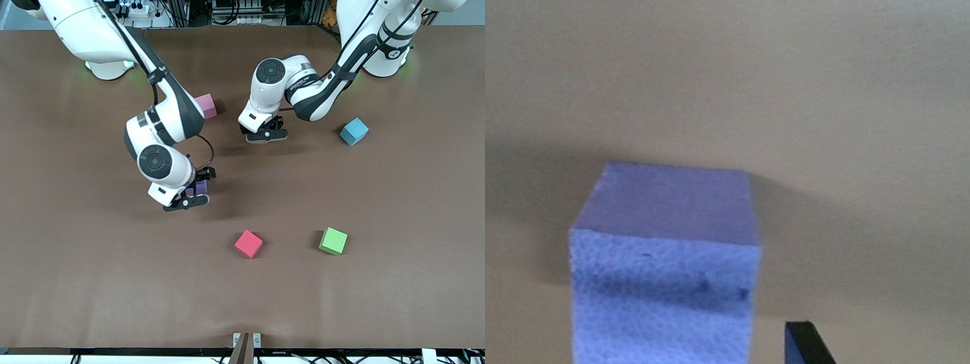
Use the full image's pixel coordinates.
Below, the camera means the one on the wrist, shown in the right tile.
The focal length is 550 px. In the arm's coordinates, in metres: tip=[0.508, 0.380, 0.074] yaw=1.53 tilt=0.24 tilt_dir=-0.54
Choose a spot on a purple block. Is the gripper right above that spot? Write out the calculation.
Purple block: pixel (664, 276)
Going straight down, the gripper lands at: (631, 306)
Gap right in the picture: about 0.011 m
Gap up in the picture: about 0.011 m
Picture right, in the arm's axes = (cos(yaw), sin(yaw)) = (cos(1.53), sin(1.53)) = (0.041, 0.999)
Picture up, in the arm's axes = (-sin(yaw), cos(yaw)) = (-0.999, 0.041)
Move = gap right * picture right + gap up * picture up = 0.011 * (0.041, 0.999) + 0.011 * (-0.999, 0.041) = (-0.011, 0.011) m
Goal = tip + move = (0.508, 0.380) + (-0.011, 0.011) = (0.497, 0.391) m
Length of the move = sqrt((-0.011)^2 + 0.011^2) = 0.016 m
Lined up (within 0.02 m)? 0.016 < 0.02, so yes
